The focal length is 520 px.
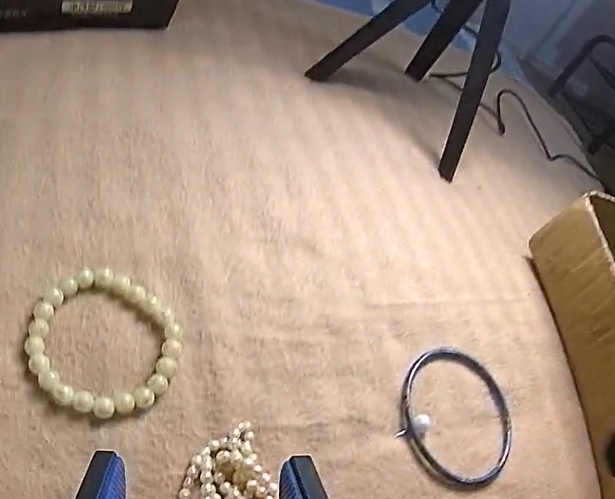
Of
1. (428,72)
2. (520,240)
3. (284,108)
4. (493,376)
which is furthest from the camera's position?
(428,72)

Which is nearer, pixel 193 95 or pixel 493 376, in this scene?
pixel 493 376

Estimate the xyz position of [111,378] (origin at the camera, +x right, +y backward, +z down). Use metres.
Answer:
(-0.070, -0.171, 0.045)

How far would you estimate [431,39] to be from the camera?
410mm

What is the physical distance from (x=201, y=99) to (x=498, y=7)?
0.693 feet

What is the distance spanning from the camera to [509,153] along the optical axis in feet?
1.465

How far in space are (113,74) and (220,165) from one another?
9.0 centimetres

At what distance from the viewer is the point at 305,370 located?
0.210 meters

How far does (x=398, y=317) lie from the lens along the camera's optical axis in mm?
253

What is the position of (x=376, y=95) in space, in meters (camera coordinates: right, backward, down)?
(0.057, -0.392, -0.121)

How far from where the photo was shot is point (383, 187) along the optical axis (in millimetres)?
315

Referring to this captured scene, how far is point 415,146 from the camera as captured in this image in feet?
1.206

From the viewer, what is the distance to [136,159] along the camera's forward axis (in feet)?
0.790

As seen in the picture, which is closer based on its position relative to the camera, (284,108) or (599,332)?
(599,332)

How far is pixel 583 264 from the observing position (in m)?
0.294

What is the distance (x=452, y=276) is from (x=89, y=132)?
0.698 feet

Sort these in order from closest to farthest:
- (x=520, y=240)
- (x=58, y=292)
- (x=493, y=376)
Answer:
1. (x=58, y=292)
2. (x=493, y=376)
3. (x=520, y=240)

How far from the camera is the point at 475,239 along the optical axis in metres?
0.331

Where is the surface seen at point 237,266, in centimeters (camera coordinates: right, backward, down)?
(-3.1, -22.7, 0.7)

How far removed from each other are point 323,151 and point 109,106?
0.127 meters

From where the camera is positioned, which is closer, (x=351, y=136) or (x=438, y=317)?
(x=438, y=317)

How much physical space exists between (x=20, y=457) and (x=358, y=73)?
36.3 cm
